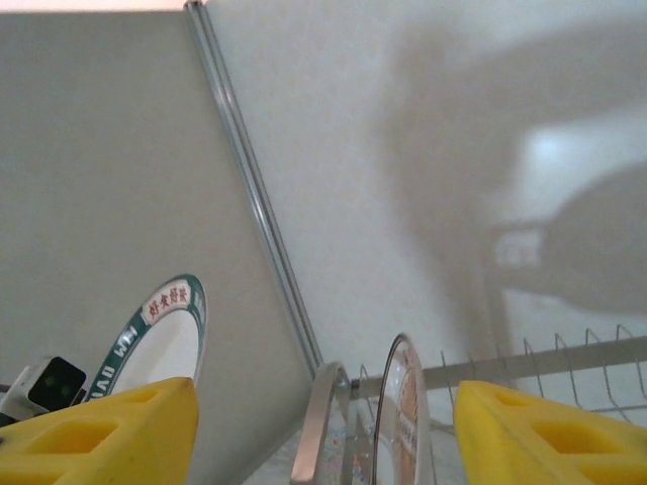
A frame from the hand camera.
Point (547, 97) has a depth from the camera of 0.423m.
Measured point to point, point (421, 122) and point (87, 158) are 0.555m apart.
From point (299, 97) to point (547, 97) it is 0.402m.
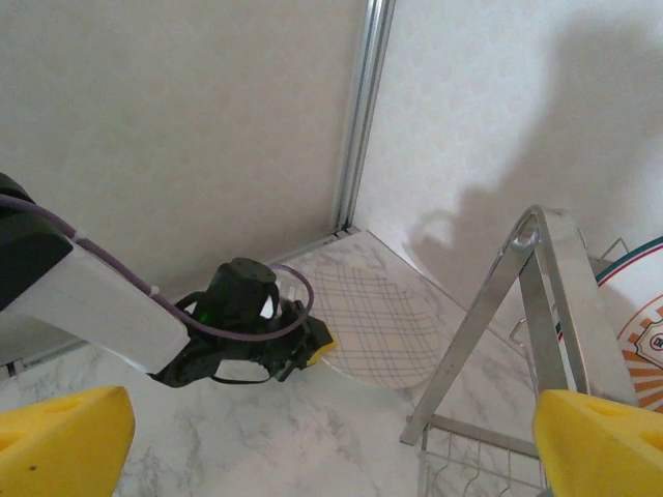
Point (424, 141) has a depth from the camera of 0.701m.
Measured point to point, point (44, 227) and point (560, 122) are 0.556m apart.
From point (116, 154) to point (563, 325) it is 0.553m.
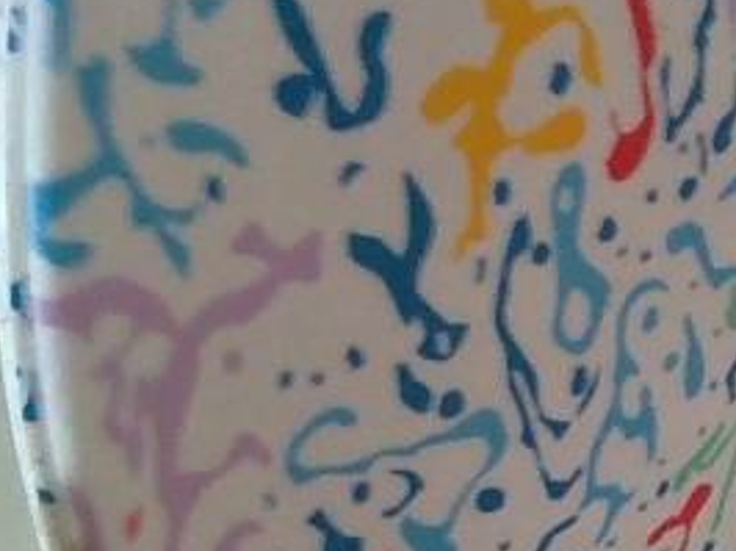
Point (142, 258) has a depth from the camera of 0.079m.
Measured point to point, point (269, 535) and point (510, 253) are 0.034m apart.
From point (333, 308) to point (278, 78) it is 0.020m.
